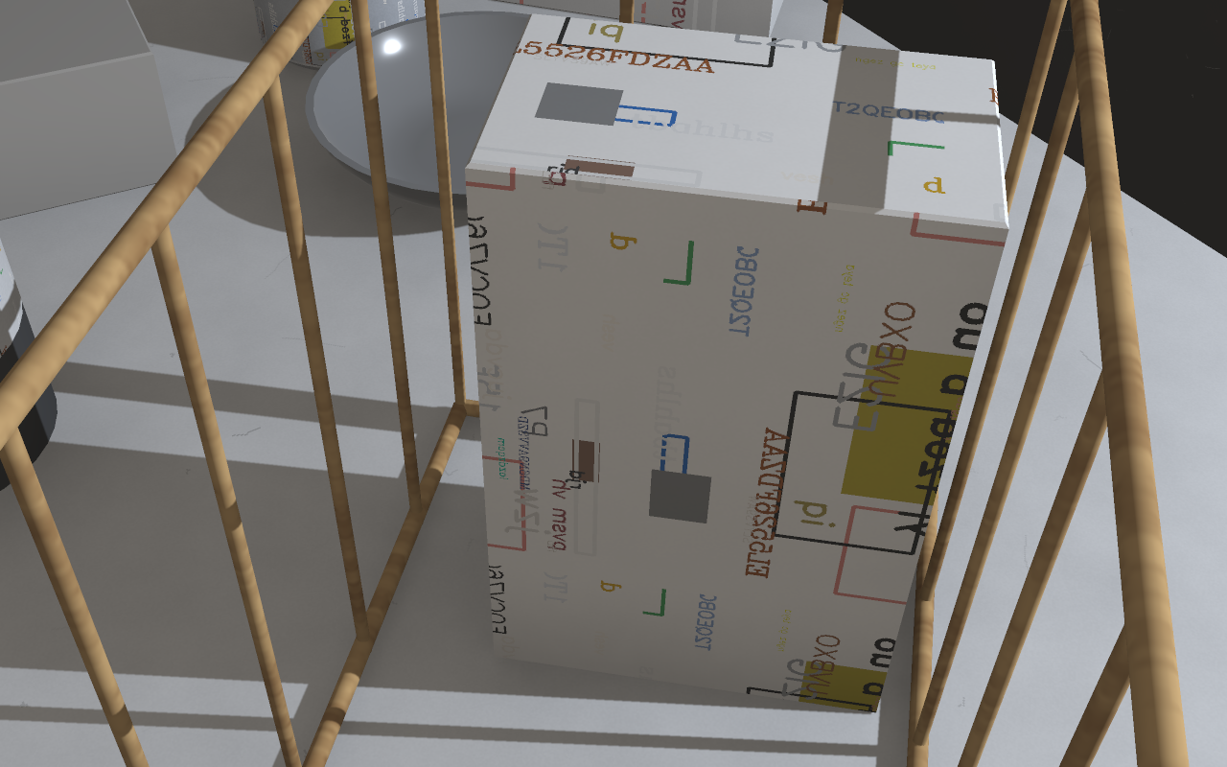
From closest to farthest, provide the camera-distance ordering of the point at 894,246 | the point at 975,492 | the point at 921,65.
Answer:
the point at 894,246 → the point at 921,65 → the point at 975,492

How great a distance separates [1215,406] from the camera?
43.5cm

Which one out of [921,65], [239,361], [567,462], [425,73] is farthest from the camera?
[425,73]

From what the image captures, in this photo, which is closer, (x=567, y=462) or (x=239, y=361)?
(x=567, y=462)

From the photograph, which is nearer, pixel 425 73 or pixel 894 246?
pixel 894 246

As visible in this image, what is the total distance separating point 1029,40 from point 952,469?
1.759ft

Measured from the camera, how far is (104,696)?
0.22 meters

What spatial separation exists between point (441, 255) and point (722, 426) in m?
0.22

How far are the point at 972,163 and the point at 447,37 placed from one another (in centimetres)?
34.0

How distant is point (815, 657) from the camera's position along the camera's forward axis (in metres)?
0.34

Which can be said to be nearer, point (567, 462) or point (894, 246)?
point (894, 246)

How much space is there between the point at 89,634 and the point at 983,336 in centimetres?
32.8

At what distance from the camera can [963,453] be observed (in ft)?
1.08

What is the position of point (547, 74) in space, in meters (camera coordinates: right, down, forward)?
(-0.013, -0.063, 0.277)

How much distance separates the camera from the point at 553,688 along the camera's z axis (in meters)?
0.35

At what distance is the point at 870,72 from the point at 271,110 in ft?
0.40

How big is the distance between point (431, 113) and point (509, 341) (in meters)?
0.28

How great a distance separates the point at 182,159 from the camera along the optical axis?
0.21 meters

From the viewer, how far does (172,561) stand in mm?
380

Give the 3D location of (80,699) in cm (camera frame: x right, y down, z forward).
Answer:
(-13.5, 8.0, 34.7)

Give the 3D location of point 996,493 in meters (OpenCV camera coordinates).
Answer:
(0.077, 0.022, 0.274)

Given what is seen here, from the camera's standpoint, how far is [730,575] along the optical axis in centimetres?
32.1

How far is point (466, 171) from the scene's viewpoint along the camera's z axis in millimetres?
254
